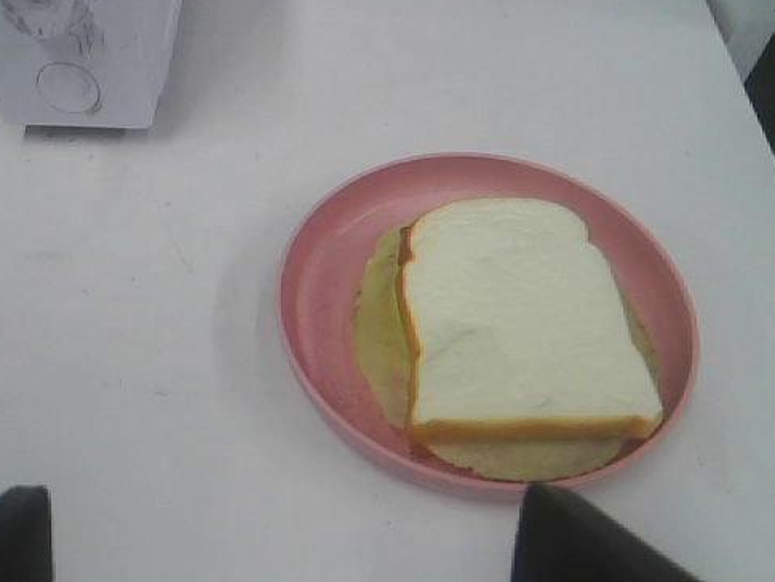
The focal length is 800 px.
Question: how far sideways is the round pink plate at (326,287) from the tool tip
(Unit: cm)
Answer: Right: 2.9 centimeters.

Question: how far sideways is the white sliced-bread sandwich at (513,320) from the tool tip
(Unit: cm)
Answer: Right: 11.0 centimeters.

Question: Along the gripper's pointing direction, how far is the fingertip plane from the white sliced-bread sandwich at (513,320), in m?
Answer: ~0.243 meters.

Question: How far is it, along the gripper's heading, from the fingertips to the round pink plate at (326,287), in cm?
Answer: ~30.9 centimeters.

